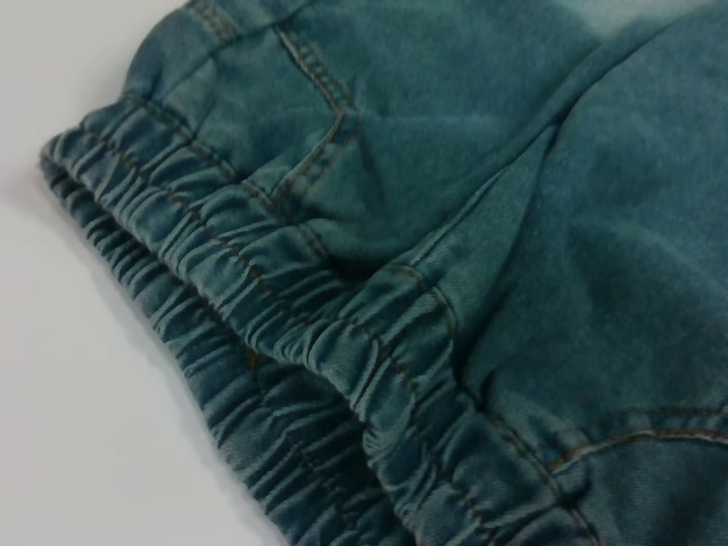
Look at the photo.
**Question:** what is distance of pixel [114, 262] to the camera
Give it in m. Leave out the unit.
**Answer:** 0.227

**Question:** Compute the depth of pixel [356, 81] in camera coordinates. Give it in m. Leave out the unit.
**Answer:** 0.287

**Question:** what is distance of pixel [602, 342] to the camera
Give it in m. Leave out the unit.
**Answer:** 0.237

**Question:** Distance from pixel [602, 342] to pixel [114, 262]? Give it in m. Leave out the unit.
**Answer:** 0.165

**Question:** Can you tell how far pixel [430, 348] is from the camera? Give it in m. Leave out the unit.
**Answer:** 0.215

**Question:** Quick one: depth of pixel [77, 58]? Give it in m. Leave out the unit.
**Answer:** 0.279

